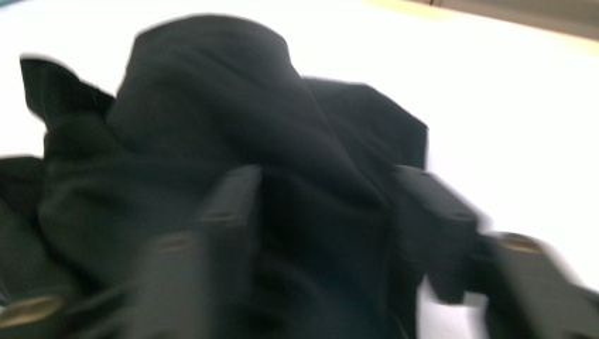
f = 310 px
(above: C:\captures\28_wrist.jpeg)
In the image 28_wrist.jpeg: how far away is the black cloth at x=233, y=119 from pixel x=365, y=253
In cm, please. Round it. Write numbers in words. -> Ten centimetres
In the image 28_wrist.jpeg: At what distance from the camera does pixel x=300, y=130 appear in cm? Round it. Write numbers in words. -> Sixteen centimetres
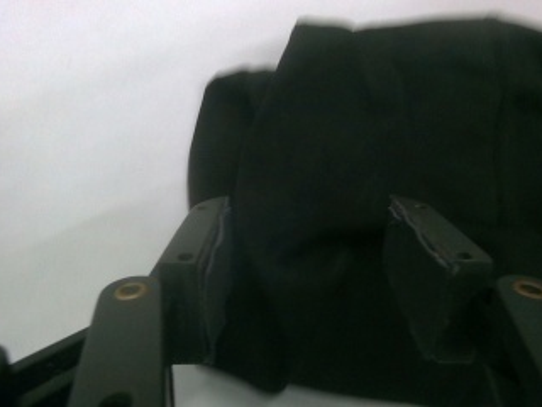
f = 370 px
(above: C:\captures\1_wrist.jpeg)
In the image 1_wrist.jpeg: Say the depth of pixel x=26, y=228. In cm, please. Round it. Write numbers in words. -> Twelve centimetres
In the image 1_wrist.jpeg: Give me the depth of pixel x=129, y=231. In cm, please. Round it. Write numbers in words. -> Thirteen centimetres
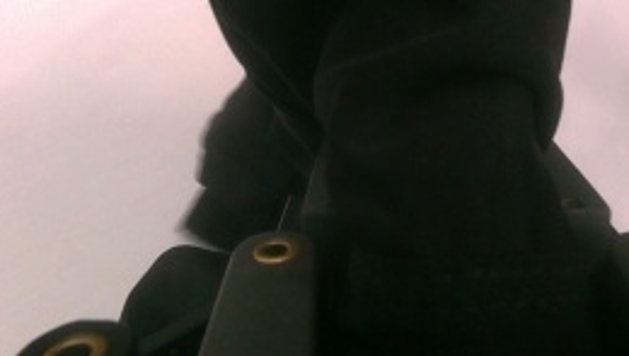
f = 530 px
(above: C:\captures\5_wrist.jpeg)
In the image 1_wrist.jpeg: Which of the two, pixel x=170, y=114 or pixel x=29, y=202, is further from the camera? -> Pixel x=170, y=114
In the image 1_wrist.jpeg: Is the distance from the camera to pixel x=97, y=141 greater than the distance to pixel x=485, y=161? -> No
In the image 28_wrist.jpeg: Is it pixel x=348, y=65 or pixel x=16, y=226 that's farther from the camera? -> Pixel x=348, y=65
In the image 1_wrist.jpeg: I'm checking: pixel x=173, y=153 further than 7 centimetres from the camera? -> Yes
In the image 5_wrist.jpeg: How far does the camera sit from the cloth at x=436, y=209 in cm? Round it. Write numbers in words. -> Seven centimetres
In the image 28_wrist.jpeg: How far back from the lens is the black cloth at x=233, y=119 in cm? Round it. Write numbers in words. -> Seventeen centimetres
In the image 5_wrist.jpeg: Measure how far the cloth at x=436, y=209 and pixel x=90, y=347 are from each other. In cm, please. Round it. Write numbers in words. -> Five centimetres
